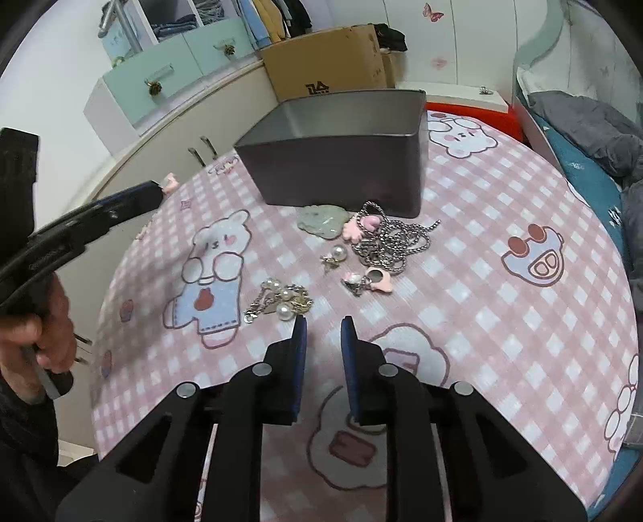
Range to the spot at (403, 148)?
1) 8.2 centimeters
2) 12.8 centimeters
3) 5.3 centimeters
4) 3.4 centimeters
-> 2)
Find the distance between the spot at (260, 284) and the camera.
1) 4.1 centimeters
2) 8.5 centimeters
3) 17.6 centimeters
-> 3)
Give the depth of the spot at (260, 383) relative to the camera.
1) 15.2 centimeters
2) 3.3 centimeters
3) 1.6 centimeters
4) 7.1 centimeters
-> 4)
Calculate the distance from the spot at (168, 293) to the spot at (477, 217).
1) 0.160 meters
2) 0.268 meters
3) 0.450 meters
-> 2)
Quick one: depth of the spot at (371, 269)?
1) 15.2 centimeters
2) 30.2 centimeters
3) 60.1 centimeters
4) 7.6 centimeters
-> 1)
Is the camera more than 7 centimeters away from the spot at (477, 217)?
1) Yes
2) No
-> 1)
